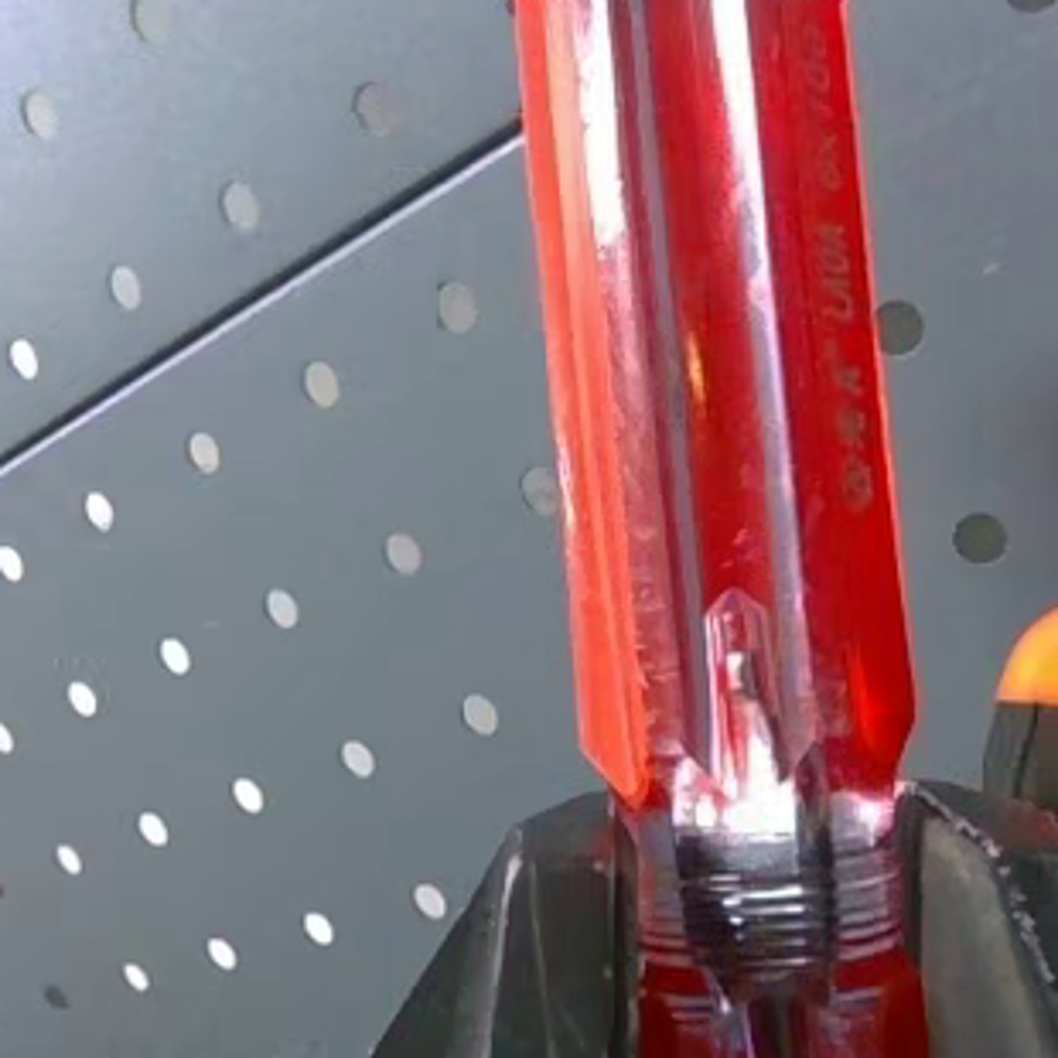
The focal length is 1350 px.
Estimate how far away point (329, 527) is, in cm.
18.3
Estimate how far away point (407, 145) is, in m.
0.16
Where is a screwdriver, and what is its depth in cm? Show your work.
Location: (742, 670)
Edge pixels: (578, 674), (904, 644)
Apparent size = √((904 - 578)² + (674 - 644)²) = 327 px
Physical size ≈ 2.3 cm
Distance from the camera = focal length · physical size / apparent size = 1350 · 2.3 / 327 = 9.5 cm
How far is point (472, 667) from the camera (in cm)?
18.0
